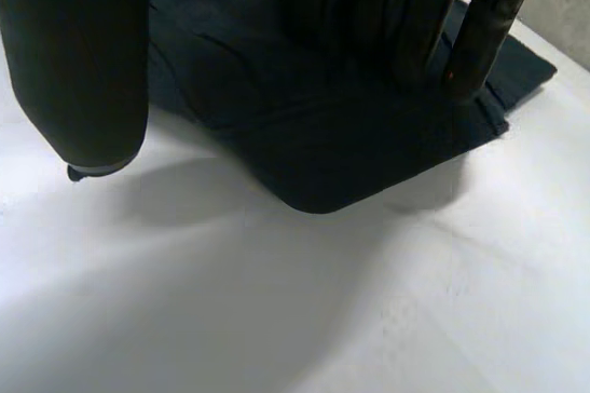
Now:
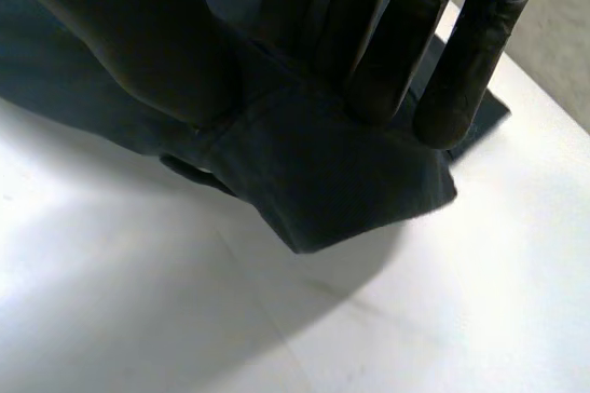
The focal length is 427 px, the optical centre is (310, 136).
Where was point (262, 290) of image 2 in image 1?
[351, 211]
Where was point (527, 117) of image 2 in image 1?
[569, 84]
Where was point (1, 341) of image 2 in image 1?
[103, 237]
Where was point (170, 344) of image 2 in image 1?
[270, 253]
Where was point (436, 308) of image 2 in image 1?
[524, 239]
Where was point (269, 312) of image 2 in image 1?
[361, 230]
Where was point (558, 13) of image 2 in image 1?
out of view
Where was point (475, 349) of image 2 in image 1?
[572, 280]
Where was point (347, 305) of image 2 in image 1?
[436, 230]
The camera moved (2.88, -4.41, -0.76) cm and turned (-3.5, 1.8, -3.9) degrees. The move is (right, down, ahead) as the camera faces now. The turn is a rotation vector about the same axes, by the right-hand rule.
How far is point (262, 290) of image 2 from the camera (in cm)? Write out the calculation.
In image 1: (351, 211)
Lens distortion: small
Without the rotation = (351, 211) rotated by (3.5, -1.8, 3.9) degrees = (333, 186)
Shift in y = 186 - 290 = -104 px
Pixels from centre = 186 - 136 = 50 px
Depth = (focal length * move down - pixels from centre * move ahead) / shift = (427 * (-4.41) - 50 * (-0.76)) / (-104) = (-1883.07 - (-38)) / (-104) = -1845.07 / (-104) = 17.7 cm
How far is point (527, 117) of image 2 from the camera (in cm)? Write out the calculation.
In image 1: (569, 84)
Lens distortion: small
Without the rotation = (569, 84) rotated by (3.5, -1.8, 3.9) degrees = (557, 76)
Shift in y = 76 - 117 = -41 px
Pixels from centre = 76 - 136 = -60 px
Depth = (focal length * move down - pixels from centre * move ahead) / shift = (427 * (-4.41) - (-60) * (-0.76)) / (-41) = (-1883.07 - 45.6) / (-41) = -1928.67 / (-41) = 47.0 cm
